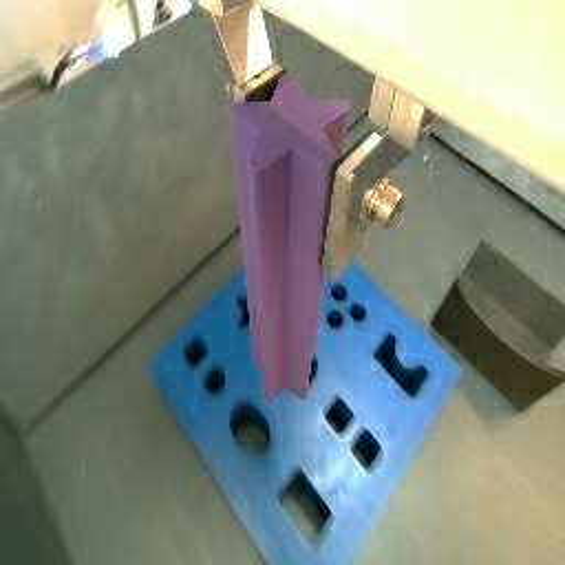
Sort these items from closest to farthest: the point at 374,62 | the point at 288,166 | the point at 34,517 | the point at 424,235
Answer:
the point at 374,62 < the point at 288,166 < the point at 34,517 < the point at 424,235

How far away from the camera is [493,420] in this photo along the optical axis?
1.261 feet

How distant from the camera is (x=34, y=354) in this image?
36.5 centimetres

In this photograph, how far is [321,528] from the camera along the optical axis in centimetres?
33.1

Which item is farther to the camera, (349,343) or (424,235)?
(424,235)

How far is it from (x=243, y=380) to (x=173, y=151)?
8.66 inches

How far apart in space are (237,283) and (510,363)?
0.305 metres

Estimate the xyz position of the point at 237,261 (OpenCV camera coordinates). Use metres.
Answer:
(-0.053, -0.024, 0.479)

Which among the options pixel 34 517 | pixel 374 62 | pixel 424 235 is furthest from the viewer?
pixel 424 235

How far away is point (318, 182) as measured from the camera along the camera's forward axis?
0.385ft

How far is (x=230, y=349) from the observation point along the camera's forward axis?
1.200 feet

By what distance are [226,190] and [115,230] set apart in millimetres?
146

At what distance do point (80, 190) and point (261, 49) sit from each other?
30.1 cm

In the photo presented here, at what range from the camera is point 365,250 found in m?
0.480

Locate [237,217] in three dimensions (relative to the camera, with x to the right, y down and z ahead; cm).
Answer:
(-5.4, -7.1, 48.7)

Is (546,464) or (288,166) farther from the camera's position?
(546,464)

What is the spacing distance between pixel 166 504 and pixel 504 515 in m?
0.341

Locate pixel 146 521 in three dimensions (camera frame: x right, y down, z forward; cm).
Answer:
(-13.0, 17.9, 34.4)

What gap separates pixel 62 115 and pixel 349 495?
382 millimetres

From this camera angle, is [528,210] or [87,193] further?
[528,210]

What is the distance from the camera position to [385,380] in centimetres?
35.1

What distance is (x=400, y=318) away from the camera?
38.1 cm

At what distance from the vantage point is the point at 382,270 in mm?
467
